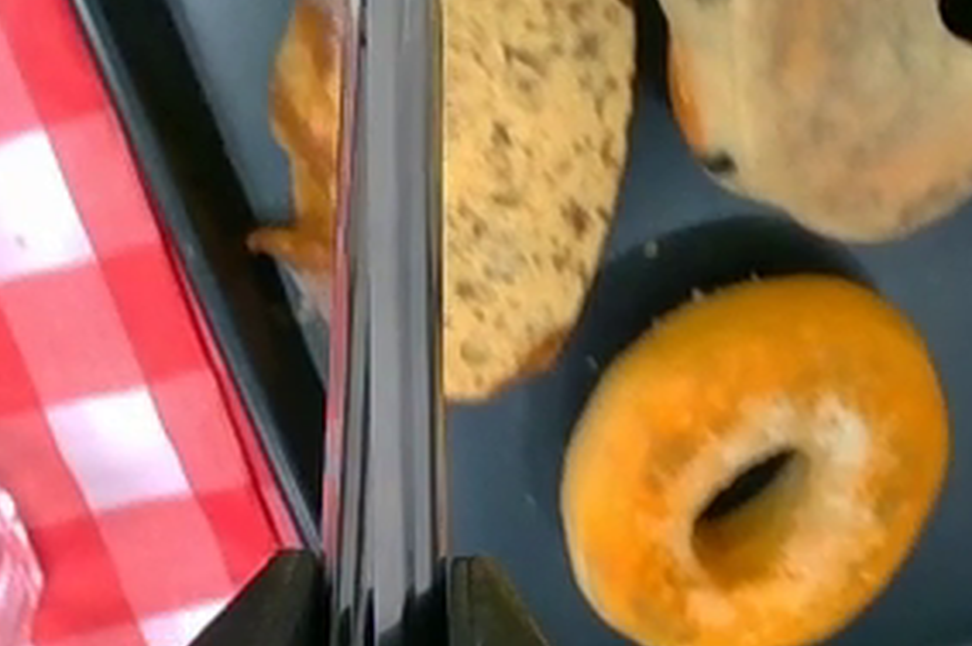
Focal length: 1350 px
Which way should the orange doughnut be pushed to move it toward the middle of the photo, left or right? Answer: left
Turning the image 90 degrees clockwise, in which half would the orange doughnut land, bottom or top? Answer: bottom
